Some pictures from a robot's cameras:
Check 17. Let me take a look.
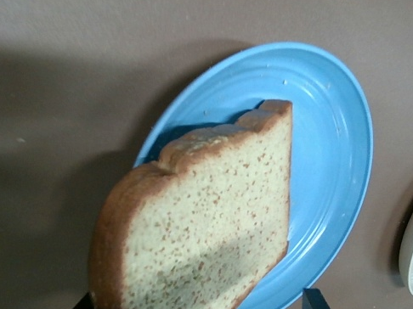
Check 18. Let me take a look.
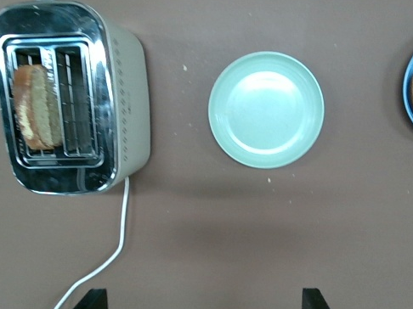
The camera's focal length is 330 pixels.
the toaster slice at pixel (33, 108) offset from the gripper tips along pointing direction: 0.234m.
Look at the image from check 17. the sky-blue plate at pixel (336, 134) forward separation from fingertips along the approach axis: 0.092m.
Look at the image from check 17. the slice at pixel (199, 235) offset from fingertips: Left 0.002m; up 0.035m; back 0.014m.
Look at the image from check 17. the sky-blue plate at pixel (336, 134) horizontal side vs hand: Right.
